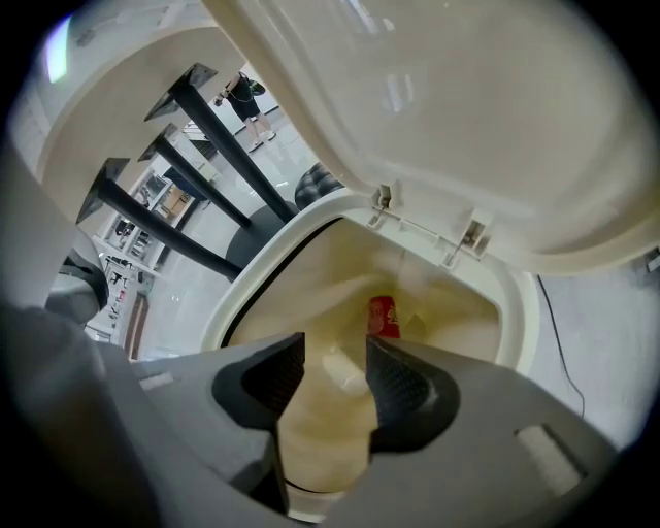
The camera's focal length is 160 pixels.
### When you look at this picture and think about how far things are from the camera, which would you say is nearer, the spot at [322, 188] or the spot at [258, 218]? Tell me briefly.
Closer: the spot at [322, 188]

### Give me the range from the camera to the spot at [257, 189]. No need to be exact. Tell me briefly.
55 centimeters or so.

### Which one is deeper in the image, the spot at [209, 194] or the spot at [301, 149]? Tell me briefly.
Probably the spot at [301, 149].

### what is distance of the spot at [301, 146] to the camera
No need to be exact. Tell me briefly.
About 110 centimeters from the camera.

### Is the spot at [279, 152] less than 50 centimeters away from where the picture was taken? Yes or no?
no

